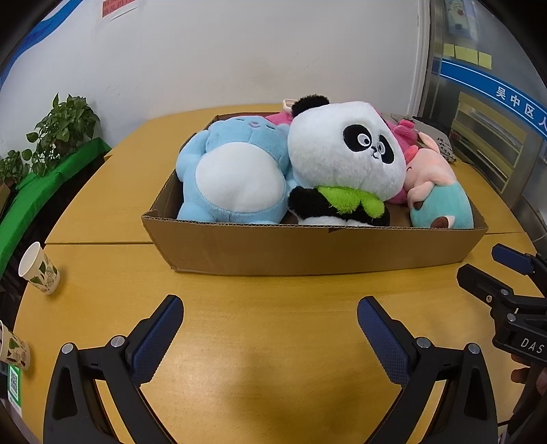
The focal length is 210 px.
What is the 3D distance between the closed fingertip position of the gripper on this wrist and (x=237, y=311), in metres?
0.095

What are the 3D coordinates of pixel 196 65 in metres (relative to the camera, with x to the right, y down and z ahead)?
(-0.340, -0.766, 0.674)

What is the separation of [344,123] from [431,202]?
0.603 feet

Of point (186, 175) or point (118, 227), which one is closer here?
point (186, 175)

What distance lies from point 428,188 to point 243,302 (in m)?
0.300

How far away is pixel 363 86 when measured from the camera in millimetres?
745

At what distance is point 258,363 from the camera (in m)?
0.172

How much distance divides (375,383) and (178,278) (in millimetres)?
245

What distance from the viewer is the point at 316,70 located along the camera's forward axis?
69.5 cm

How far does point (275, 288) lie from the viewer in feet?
0.743

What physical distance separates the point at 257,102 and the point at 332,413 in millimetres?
1030

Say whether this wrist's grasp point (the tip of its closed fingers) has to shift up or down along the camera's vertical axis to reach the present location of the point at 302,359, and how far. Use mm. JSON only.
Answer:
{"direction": "down", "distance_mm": 79}

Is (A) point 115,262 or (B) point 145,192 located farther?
(B) point 145,192

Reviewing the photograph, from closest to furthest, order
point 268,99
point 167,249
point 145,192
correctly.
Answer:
point 167,249, point 145,192, point 268,99

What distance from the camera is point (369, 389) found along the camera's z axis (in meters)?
0.147

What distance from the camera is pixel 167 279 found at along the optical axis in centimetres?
23.7

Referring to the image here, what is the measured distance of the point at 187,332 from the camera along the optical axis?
0.191m

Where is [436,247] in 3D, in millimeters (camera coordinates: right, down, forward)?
(199, 13, 204)

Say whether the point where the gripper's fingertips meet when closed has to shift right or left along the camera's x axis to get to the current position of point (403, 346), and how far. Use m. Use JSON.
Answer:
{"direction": "right", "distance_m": 0.052}

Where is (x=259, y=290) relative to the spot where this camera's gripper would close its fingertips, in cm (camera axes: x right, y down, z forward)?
(-1.4, 2.3, 9.5)

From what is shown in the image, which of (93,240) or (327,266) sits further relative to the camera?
(93,240)

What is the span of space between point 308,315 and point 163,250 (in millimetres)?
170

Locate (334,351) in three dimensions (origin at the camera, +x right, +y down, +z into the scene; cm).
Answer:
(5.9, 11.0, 17.8)

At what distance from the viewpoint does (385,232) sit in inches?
7.05

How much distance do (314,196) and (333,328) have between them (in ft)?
0.455

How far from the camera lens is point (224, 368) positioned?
168mm

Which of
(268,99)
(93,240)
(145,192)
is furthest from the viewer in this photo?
(268,99)
